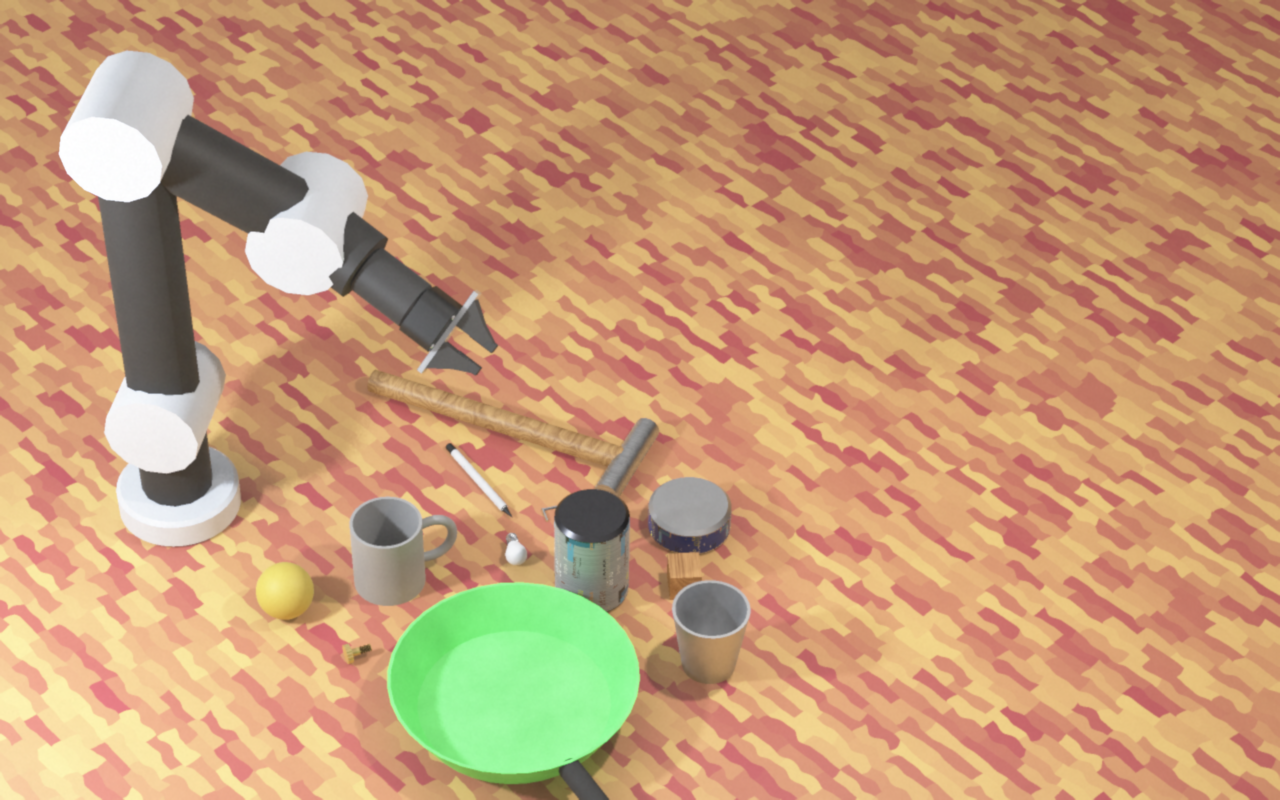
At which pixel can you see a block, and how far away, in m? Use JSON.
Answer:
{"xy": [682, 571], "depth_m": 2.685}

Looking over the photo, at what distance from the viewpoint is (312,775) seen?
2.53 meters

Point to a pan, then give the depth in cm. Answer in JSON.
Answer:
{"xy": [515, 683], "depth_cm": 261.1}

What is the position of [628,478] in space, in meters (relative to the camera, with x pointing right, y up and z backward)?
(-0.012, -0.082, -2.803)

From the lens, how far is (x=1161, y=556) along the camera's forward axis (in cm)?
275.4

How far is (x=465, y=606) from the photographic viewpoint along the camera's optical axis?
264.4 centimetres

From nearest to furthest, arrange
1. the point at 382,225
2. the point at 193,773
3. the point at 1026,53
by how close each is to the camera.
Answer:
the point at 193,773 → the point at 382,225 → the point at 1026,53

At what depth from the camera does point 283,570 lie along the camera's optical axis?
104.08 inches

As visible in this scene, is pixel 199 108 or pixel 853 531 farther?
pixel 199 108

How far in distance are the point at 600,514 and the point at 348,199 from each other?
39.1 centimetres

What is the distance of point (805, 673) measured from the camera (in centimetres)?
263.1

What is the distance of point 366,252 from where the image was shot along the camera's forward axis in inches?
100.49

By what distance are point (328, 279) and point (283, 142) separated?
0.71 metres

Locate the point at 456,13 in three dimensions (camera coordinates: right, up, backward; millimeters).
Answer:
(-234, 492, -3435)

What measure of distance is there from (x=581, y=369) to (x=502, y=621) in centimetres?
39.1

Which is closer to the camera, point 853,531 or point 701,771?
point 701,771

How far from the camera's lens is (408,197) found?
316.1cm

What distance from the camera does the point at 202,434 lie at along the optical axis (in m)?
2.66

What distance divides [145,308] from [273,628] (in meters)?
0.35
